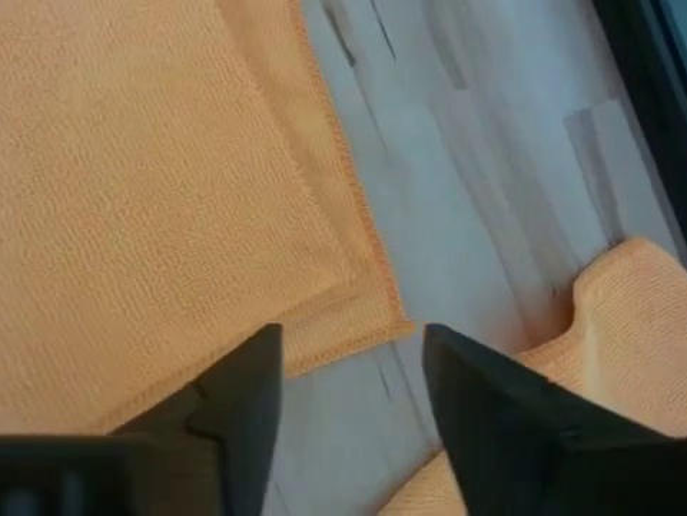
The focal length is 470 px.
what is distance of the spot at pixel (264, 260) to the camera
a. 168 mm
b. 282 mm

a

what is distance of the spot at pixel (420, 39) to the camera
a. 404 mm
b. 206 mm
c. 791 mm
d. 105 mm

b

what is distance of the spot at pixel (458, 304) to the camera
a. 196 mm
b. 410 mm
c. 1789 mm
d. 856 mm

a

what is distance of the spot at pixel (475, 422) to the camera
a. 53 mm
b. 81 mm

b

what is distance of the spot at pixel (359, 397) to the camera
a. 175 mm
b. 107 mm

a

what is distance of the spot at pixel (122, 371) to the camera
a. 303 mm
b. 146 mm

b

